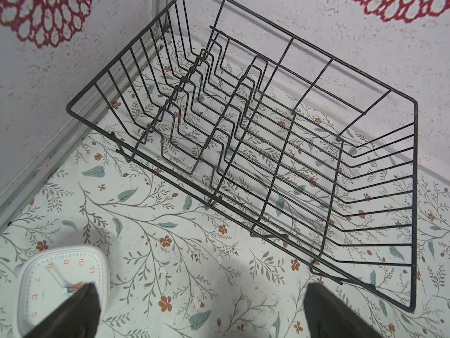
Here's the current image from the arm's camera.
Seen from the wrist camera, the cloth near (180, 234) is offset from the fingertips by 4.1 cm left.
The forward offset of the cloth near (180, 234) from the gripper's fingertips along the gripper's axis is 18.9 cm.
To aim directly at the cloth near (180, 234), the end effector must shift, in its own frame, down.
